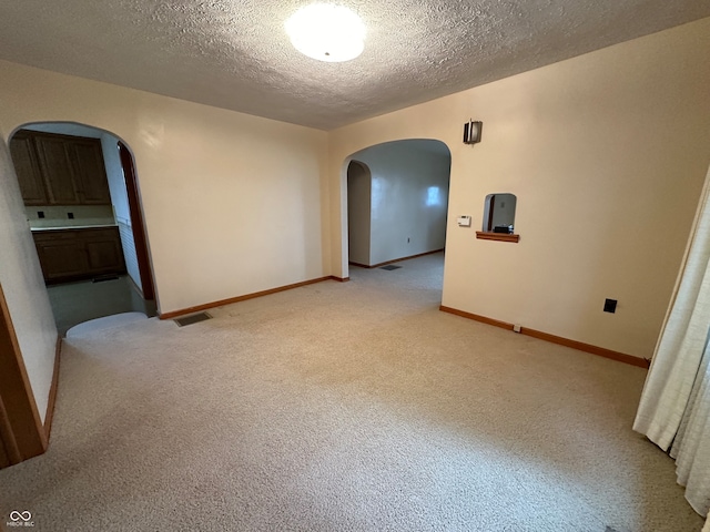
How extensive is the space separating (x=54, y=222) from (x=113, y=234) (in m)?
0.94

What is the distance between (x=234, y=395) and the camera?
1.95 meters

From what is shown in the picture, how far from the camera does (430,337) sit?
9.18 feet

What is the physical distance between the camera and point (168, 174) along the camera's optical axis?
3.06 metres

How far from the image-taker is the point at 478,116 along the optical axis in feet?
9.24

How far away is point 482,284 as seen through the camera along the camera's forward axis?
10.2ft

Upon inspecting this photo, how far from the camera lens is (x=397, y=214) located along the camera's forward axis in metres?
6.21

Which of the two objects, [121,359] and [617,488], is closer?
[617,488]

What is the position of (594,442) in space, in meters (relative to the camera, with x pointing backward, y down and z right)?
(-1.56, 1.01, 1.36)

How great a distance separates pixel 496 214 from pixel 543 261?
373cm

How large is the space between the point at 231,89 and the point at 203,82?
250 millimetres

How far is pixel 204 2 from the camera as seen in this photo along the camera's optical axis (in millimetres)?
1567

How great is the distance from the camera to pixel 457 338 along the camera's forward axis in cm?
277

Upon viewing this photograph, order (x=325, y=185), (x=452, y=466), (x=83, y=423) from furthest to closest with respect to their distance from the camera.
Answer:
(x=325, y=185) > (x=83, y=423) > (x=452, y=466)

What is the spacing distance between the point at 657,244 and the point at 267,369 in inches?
127

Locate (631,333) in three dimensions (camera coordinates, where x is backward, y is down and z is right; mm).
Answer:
(-2297, 563, 2320)

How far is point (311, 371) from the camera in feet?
7.32

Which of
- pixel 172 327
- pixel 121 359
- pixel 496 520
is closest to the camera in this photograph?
pixel 496 520

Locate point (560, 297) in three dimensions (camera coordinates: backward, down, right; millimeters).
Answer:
(-2592, 299, 1946)

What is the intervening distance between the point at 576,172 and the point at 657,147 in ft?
1.56

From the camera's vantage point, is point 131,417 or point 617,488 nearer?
point 617,488

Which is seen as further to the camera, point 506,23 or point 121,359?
point 121,359

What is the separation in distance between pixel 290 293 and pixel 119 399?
2.45 meters
